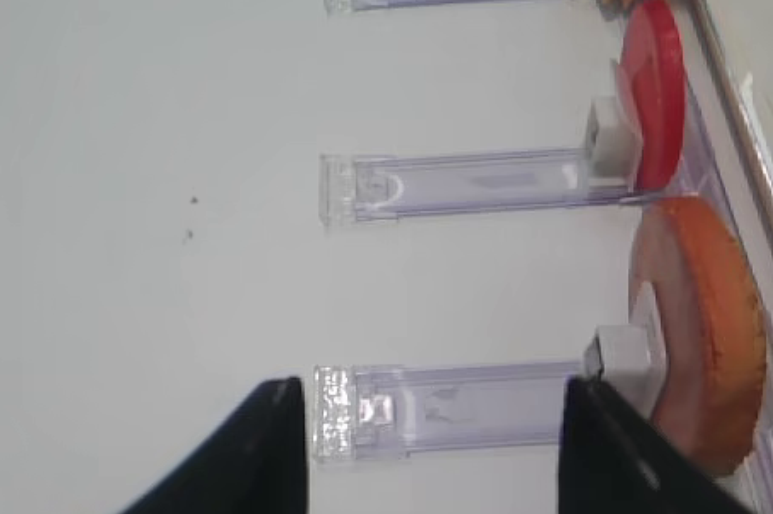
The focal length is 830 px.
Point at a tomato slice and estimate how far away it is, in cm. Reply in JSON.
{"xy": [654, 72], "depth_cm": 34.1}
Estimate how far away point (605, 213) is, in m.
0.387
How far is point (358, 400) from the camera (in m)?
0.337
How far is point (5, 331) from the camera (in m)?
0.362
